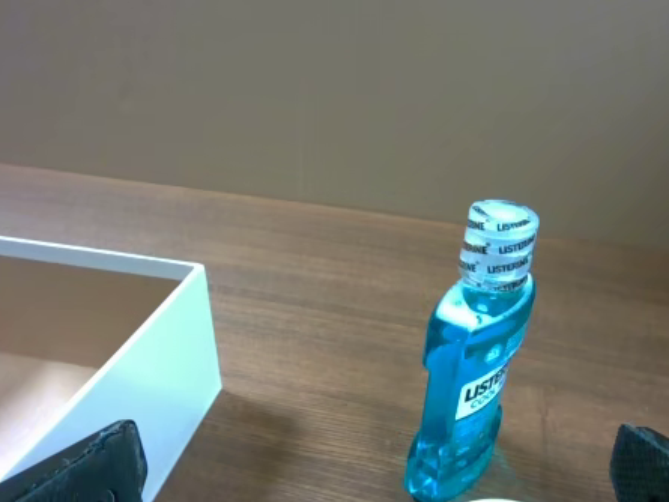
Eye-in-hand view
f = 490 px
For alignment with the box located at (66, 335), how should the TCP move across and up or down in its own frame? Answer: Left by 9 in / down by 4 in.
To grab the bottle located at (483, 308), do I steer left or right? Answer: Right.
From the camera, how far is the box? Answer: Approx. 13 in.
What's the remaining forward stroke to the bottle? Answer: Approx. 5 in.
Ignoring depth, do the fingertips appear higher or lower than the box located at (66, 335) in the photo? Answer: Lower.
